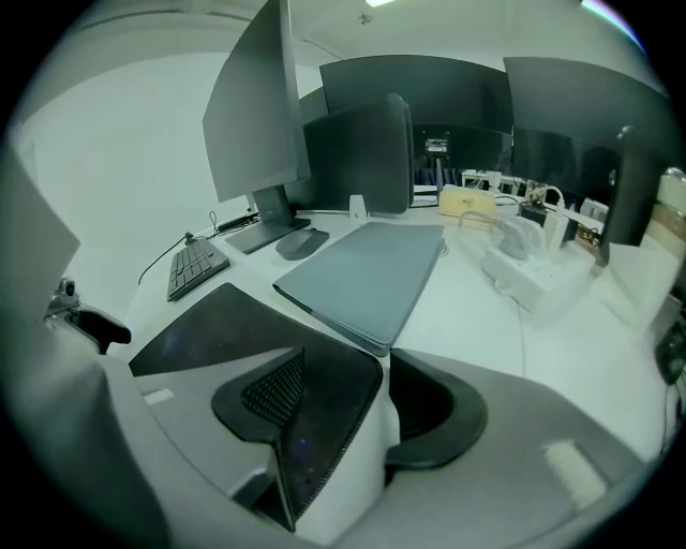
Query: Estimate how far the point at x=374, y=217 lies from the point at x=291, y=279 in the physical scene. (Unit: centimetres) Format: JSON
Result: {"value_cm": 26.2}
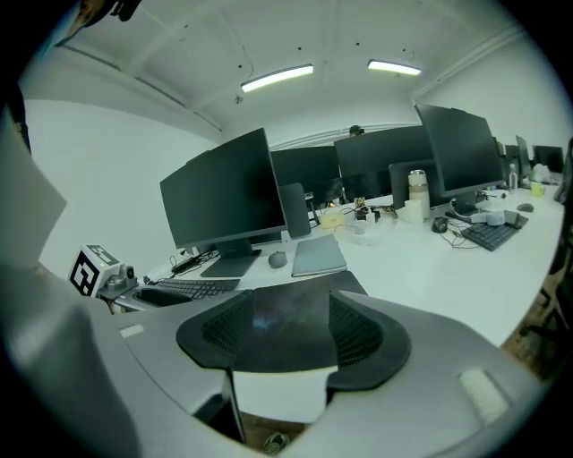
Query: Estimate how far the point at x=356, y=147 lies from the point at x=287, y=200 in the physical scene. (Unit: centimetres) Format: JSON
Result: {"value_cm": 53.3}
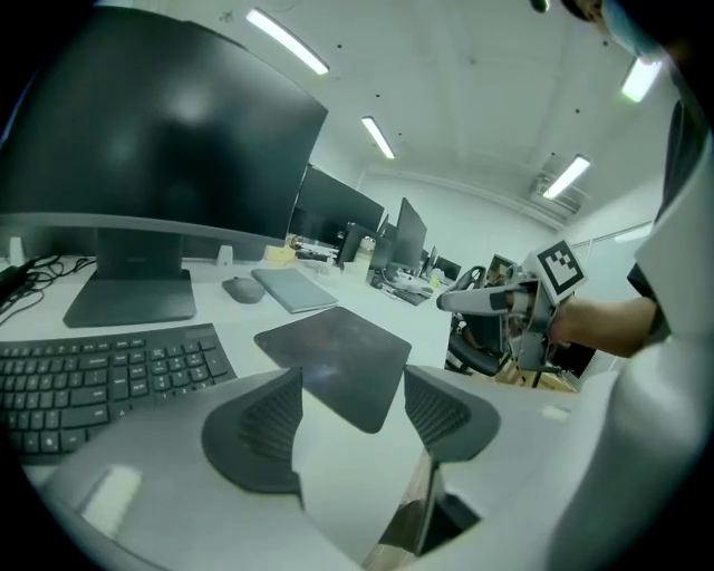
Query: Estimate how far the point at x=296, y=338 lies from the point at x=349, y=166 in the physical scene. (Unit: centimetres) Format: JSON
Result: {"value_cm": 467.1}
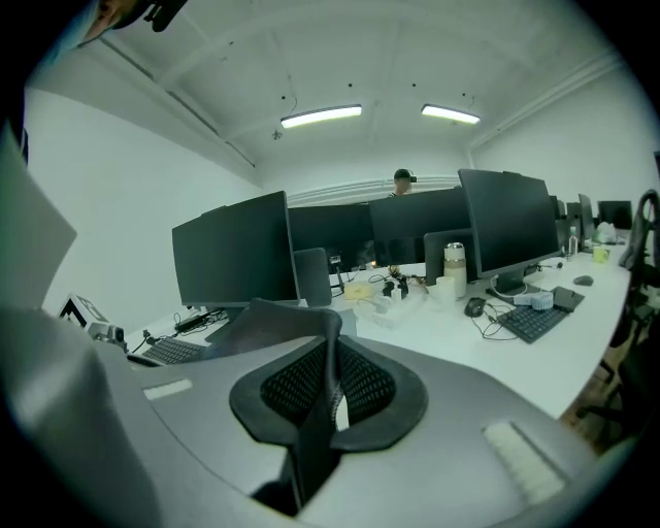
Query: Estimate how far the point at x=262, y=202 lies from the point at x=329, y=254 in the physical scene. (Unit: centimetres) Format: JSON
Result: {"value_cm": 48.1}
